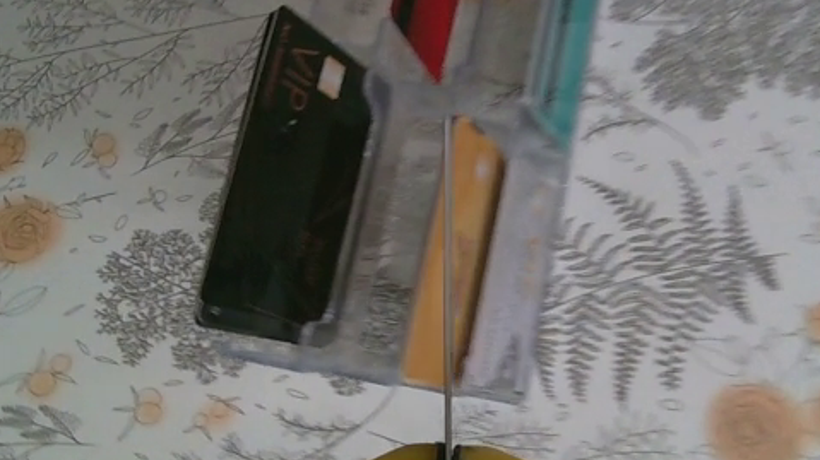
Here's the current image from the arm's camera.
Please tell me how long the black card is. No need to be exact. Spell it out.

Nine centimetres.

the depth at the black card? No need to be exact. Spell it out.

Nineteen centimetres.

